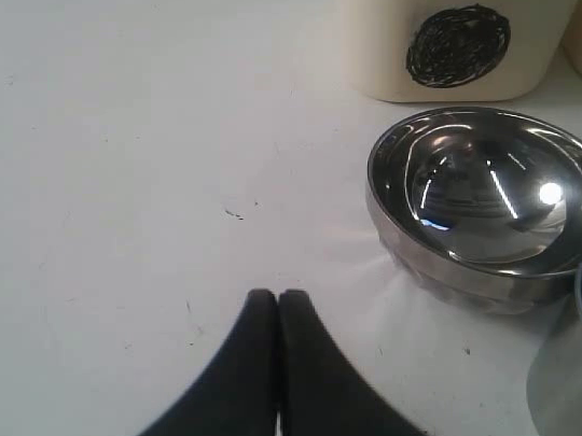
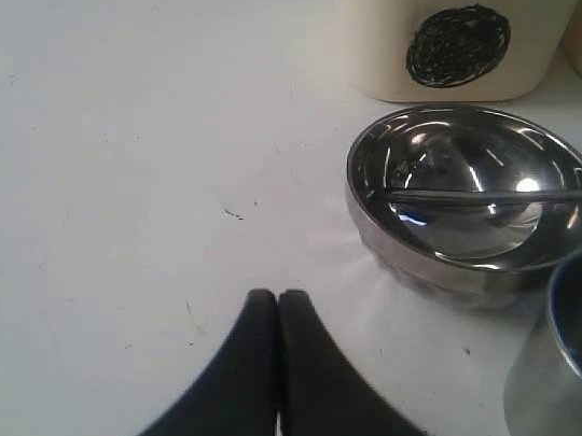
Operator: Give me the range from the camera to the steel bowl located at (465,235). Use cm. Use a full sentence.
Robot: The distance between the camera and the steel bowl located at (465,235) comes out to 27.0 cm.
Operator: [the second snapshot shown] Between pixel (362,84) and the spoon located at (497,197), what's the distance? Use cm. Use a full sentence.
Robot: Pixel (362,84) and the spoon located at (497,197) sit about 17.1 cm from each other.
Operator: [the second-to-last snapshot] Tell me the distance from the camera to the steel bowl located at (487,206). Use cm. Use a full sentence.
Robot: The steel bowl located at (487,206) has a depth from the camera of 26.7 cm.
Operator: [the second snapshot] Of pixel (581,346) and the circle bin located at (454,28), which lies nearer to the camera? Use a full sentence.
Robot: Between pixel (581,346) and the circle bin located at (454,28), the one that comes first in depth is pixel (581,346).
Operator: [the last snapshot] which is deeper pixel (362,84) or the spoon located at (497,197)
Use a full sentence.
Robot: Between pixel (362,84) and the spoon located at (497,197), the more distant from the lens is pixel (362,84).
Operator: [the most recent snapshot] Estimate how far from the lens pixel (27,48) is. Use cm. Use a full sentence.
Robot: Pixel (27,48) is at a depth of 47.1 cm.
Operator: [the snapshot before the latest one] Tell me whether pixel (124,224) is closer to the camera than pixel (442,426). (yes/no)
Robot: No
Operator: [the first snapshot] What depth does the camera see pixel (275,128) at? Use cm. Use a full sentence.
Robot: The range from the camera to pixel (275,128) is 38.2 cm.
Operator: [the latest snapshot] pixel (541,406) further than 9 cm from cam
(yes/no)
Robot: Yes
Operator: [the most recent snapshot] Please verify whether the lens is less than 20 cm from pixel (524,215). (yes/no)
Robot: No
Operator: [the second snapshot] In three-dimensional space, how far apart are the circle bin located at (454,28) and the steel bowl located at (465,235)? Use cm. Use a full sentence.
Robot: A string stretched from the circle bin located at (454,28) to the steel bowl located at (465,235) would measure 15.1 cm.
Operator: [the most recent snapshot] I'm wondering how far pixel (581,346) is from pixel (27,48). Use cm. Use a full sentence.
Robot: The straight-line distance between pixel (27,48) and pixel (581,346) is 48.0 cm.
